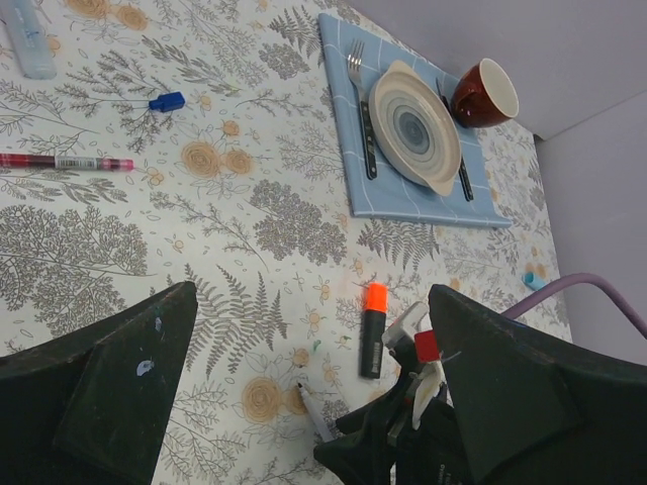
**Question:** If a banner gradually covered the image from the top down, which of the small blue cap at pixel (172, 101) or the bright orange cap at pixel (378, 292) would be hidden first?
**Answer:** the small blue cap

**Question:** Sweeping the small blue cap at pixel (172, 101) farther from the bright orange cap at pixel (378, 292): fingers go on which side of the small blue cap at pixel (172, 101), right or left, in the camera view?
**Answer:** right

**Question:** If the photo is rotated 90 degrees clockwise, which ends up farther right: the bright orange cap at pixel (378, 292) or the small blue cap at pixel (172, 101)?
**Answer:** the small blue cap

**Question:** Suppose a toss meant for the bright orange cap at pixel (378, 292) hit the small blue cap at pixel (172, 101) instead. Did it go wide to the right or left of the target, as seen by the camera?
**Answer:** left

